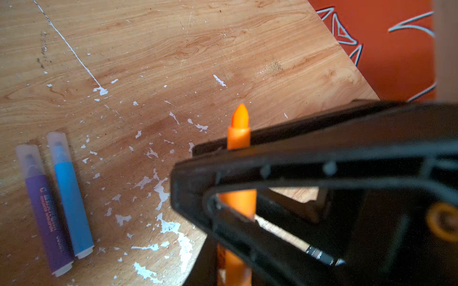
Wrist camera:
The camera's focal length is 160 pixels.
If you cut the picture in two and binned the half with the purple pen at pixel (59, 255), which half, left or right, did you bin?
[A] left [B] right
Answer:
[A] left
To back away from the cap at pixel (58, 143), should the gripper move toward the left or right side of the image?
[A] left [B] right
Answer:
[B] right
As a diptych made by cutting this image in two, which panel shows the cap at pixel (58, 143), right or left?
[A] right [B] left
Answer:
[B] left
